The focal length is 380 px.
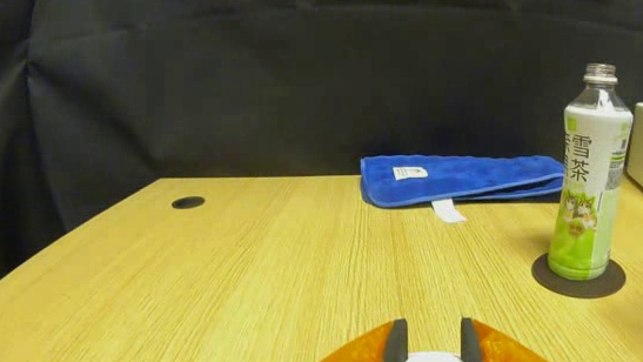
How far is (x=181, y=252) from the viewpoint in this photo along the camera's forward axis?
1.437 feet

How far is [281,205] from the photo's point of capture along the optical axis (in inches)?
22.91

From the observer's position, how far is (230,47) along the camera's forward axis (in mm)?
613

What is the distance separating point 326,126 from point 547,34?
1.378 feet

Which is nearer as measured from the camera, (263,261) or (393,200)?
(263,261)

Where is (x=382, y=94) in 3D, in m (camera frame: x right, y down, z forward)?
(0.099, -0.166, 0.616)

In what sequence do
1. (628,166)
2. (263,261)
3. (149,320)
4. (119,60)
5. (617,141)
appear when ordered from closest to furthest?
(617,141), (149,320), (263,261), (628,166), (119,60)

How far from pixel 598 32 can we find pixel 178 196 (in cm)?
79.5

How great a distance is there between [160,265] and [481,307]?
34.5 cm

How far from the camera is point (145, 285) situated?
35.6 centimetres

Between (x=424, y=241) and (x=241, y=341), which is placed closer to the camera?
(x=241, y=341)

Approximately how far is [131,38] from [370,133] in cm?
51.1

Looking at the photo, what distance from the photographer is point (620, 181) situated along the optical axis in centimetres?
24.2

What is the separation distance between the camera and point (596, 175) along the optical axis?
24.2 cm

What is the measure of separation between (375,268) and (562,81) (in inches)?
18.50

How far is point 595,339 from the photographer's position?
0.656 ft

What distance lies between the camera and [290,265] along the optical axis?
0.40 m

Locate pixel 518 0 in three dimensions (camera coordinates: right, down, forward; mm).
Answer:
(300, -338, 481)

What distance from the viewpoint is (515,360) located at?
0.10 metres

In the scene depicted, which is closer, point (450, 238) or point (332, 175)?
point (450, 238)

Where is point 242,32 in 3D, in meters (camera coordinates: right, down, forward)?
(-0.151, -0.284, 0.600)

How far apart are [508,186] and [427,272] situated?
0.24m

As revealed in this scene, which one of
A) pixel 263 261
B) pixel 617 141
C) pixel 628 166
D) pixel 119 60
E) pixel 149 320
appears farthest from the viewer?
pixel 119 60
